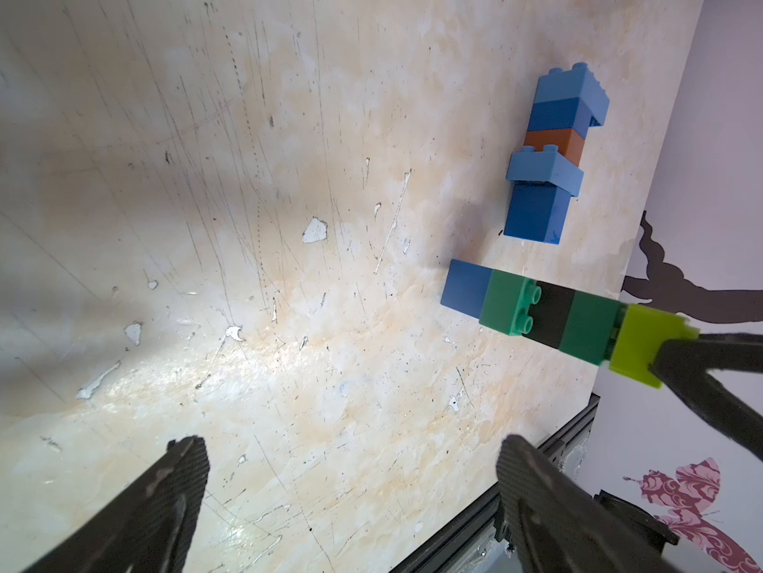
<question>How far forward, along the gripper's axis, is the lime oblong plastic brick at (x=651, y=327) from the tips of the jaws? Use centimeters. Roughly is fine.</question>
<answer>5 cm</answer>
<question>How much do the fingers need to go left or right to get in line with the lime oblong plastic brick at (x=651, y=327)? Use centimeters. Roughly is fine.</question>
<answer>13 cm right</answer>
